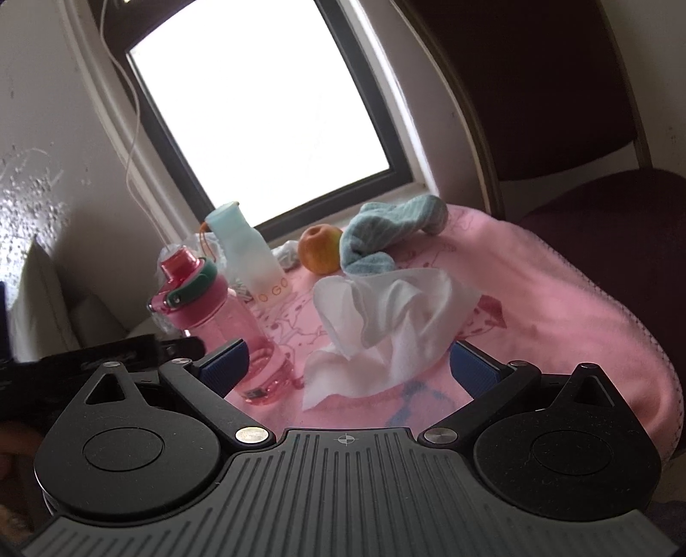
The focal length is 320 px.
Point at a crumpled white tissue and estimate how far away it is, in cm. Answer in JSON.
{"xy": [386, 330], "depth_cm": 28.7}
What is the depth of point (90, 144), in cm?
44.9
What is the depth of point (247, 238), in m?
0.426
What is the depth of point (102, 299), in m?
0.617
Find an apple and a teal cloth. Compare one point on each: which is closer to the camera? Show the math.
Apple: pixel (322, 251), depth ≈ 44.4 cm
Teal cloth: pixel (386, 236), depth ≈ 40.2 cm
Compare the depths: 40.2 < 44.4
Closer to the camera: teal cloth
